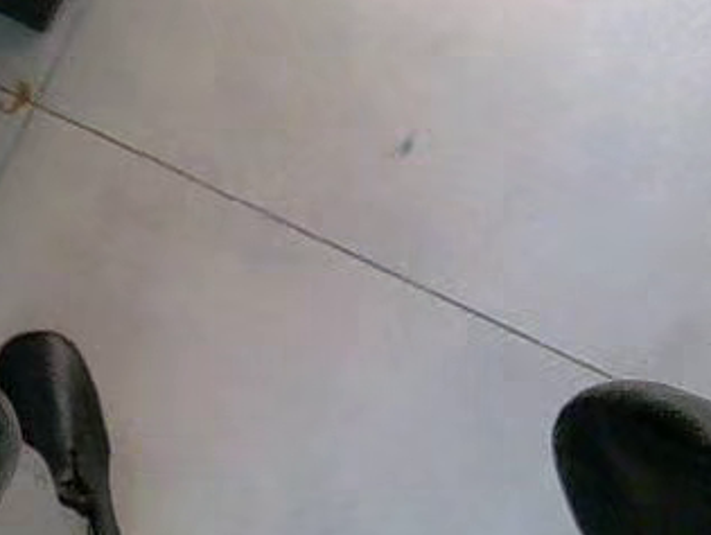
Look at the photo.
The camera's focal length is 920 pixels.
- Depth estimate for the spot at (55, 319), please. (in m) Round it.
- 0.62 meters.
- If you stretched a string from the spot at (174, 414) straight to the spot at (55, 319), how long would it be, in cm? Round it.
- 11 centimeters.
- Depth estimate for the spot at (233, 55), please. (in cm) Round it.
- 64 centimeters.
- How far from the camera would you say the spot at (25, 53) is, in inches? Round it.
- 25 inches.
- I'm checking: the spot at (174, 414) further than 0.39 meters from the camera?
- Yes.
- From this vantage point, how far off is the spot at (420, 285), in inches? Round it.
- 26 inches.
